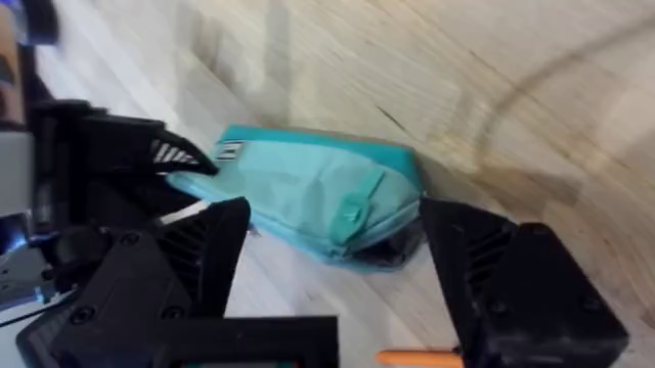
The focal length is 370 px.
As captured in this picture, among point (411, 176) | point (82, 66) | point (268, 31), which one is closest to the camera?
point (411, 176)

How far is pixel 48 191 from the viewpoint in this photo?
273mm

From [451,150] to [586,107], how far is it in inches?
3.06

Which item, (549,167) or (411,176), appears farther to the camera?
(411,176)

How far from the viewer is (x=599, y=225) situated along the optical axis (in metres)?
0.202

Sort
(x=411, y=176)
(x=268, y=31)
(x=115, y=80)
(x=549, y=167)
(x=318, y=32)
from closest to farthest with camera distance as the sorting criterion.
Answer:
1. (x=549, y=167)
2. (x=411, y=176)
3. (x=318, y=32)
4. (x=268, y=31)
5. (x=115, y=80)

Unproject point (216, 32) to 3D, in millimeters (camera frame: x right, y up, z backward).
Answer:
(-118, 150, -382)

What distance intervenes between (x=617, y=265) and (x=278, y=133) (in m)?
0.244

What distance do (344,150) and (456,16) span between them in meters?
0.110

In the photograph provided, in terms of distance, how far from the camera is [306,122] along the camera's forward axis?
12.91 inches

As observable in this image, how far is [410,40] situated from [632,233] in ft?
0.551

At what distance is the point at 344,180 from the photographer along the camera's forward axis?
0.243 metres

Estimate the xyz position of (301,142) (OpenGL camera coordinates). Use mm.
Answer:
(-24, 28, -292)

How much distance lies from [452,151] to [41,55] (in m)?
0.905

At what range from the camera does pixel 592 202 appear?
202 mm

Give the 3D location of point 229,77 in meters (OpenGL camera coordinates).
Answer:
(-0.105, 0.105, -0.385)

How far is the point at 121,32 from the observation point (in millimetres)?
522

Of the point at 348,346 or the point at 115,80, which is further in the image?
the point at 115,80

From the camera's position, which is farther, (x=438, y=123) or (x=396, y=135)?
(x=396, y=135)

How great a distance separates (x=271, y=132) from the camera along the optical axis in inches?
12.62

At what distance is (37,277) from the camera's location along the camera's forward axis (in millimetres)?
458

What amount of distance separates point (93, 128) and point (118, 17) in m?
0.321

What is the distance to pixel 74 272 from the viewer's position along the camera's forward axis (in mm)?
488
